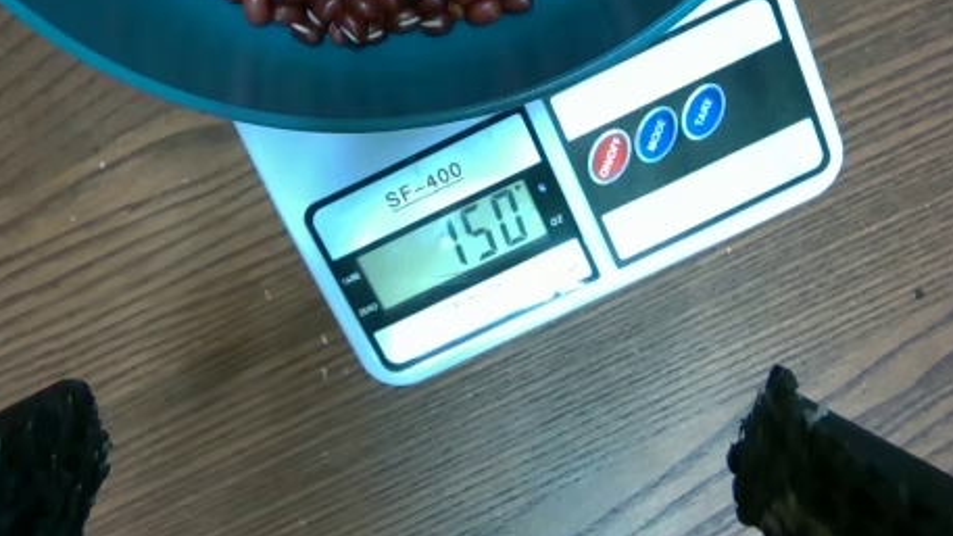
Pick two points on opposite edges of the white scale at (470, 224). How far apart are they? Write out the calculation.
Actual size ≈ 15.4 cm
Edges: (306, 261), (823, 84)
Size in pixels = sqrt((823 - 306)^2 + (261 - 84)^2) = 546 px
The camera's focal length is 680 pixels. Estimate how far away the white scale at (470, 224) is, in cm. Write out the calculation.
Distance = focal length * actual size / size in pixels = 680 * 15.4 / 546 = 19.2 cm
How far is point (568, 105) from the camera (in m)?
0.19
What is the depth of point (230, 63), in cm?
13.3
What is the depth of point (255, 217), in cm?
21.2
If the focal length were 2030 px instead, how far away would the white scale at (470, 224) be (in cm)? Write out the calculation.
Distance = focal length * actual size / size in pixels = 2030 * 15.4 / 546 = 57.3 cm
